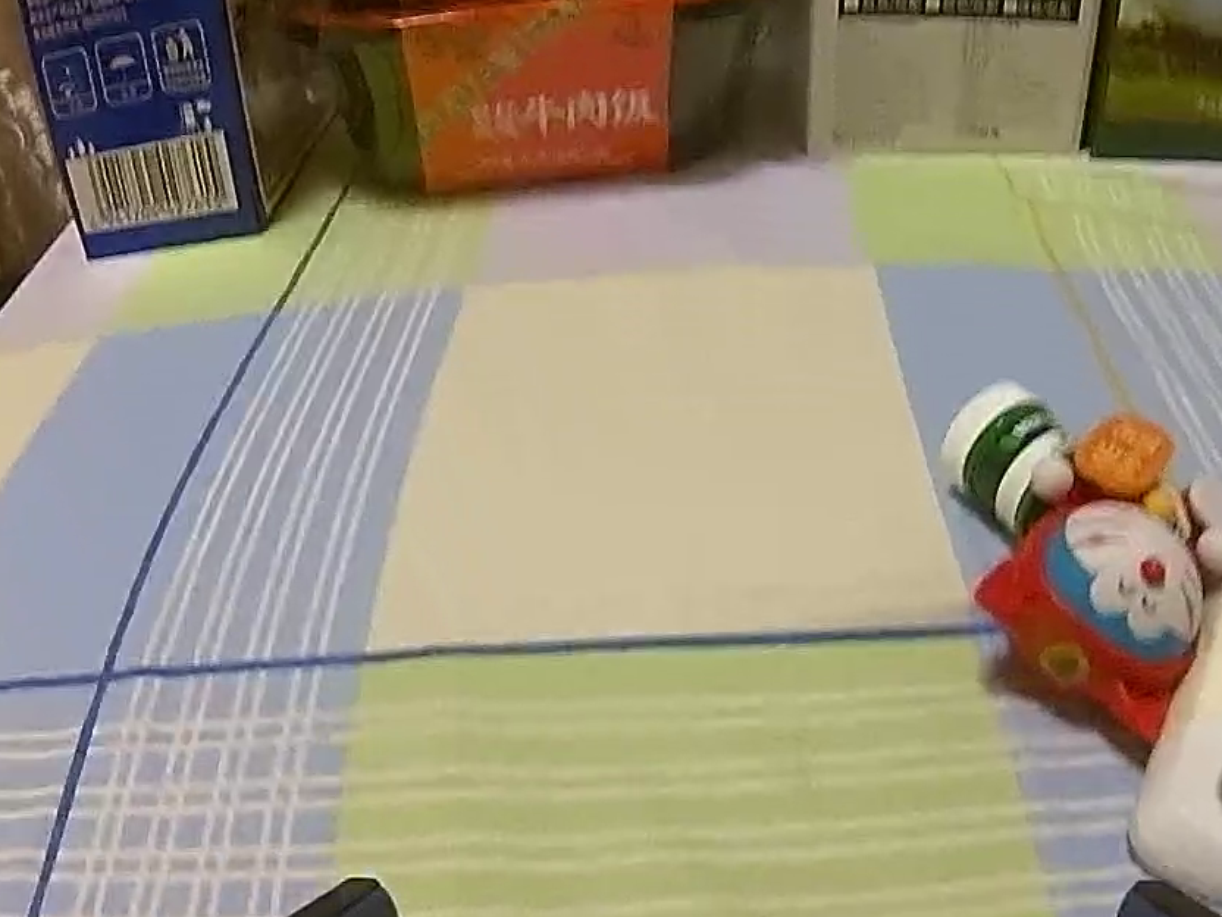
Width-wise, the Doraemon figurine comes in at 1.7 in.
From where the picture was taken, the Doraemon figurine is about 8.4 in away.
